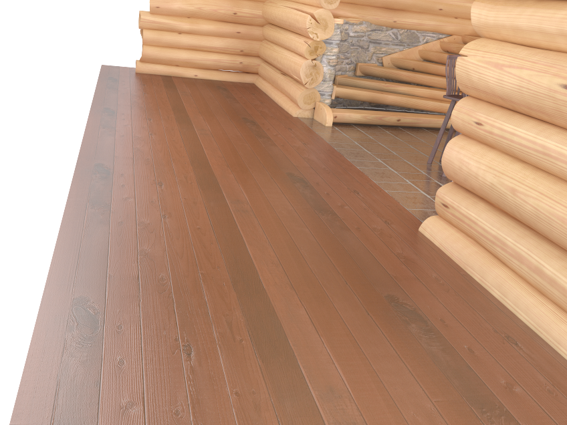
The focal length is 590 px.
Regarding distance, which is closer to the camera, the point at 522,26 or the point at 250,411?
the point at 250,411

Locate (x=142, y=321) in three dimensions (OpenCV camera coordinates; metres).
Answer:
(-0.78, 0.60, 3.25)

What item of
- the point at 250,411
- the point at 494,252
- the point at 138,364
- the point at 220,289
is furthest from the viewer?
the point at 494,252

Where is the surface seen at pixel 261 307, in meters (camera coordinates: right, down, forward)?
(-0.13, 0.57, 3.55)

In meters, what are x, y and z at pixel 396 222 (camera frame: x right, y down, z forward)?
(1.00, 0.09, 5.26)

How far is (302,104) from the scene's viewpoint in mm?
9143

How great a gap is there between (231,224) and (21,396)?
2.40m

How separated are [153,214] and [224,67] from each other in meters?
7.55

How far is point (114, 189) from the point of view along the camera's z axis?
515 cm

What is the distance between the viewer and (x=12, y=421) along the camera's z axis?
7.91 feet

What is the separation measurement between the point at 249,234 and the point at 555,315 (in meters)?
2.19

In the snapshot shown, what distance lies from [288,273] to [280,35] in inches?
283

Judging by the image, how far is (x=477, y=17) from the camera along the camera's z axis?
471 centimetres

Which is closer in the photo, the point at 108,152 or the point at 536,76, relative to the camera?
the point at 536,76

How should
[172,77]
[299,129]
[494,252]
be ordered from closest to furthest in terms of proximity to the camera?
[494,252] → [299,129] → [172,77]

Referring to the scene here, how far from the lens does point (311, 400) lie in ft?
9.16

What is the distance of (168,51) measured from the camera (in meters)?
11.3

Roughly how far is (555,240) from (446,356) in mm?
1077

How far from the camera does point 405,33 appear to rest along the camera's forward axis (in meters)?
10.5

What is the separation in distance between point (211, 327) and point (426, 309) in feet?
4.62

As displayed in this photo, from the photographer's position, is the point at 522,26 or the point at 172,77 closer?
the point at 522,26

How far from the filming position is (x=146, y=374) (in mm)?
2815

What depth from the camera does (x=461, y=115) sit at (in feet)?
15.6
